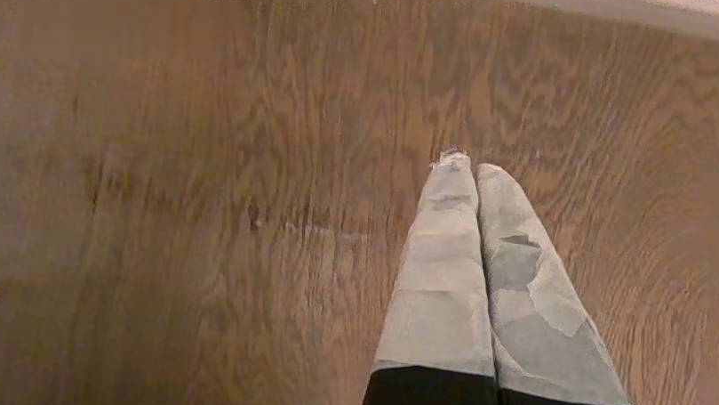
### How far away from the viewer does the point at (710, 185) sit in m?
0.558

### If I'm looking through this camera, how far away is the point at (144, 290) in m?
0.591

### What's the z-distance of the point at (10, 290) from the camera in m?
0.600

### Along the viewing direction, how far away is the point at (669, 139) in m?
0.562

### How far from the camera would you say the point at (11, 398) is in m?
0.595

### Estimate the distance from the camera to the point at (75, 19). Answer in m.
0.610

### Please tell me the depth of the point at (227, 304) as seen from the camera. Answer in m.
0.584

